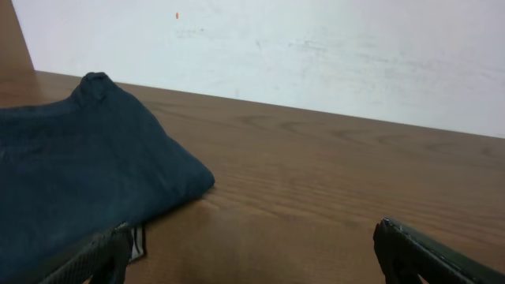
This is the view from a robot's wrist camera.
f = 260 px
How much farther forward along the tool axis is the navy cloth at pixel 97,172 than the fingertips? ~154 mm.
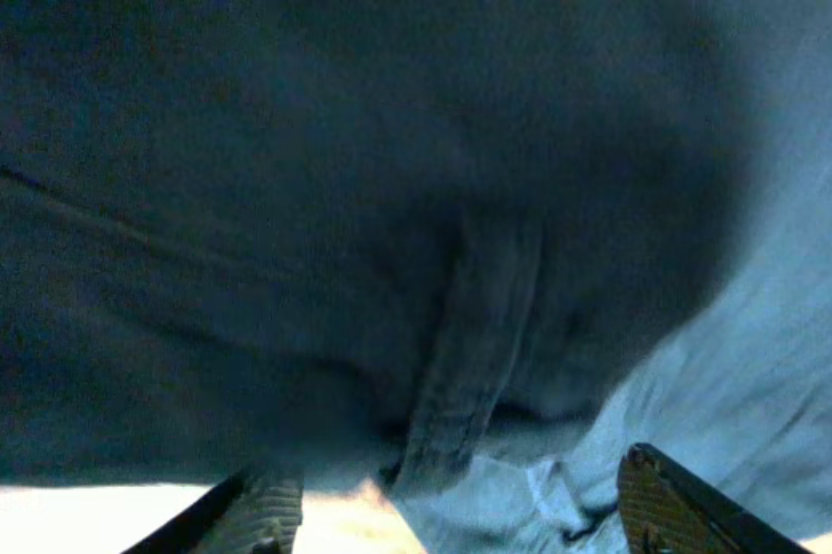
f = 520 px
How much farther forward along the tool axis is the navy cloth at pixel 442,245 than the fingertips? ~48 mm.
